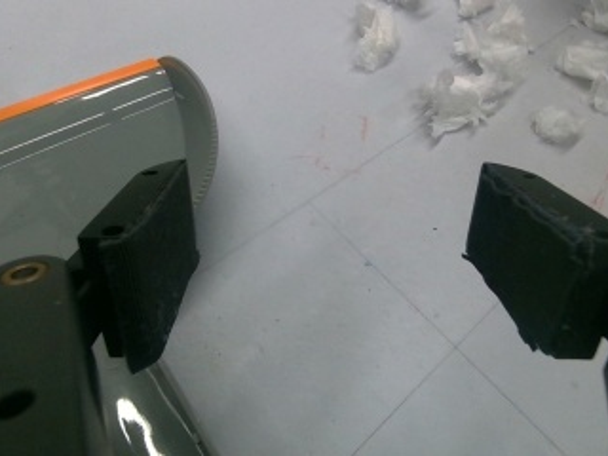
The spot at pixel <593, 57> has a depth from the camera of twenty-six centimetres.
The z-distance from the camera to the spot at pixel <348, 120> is twenty-three centimetres.
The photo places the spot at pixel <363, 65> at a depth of twenty-six centimetres.
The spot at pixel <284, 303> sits seventeen centimetres from the camera.
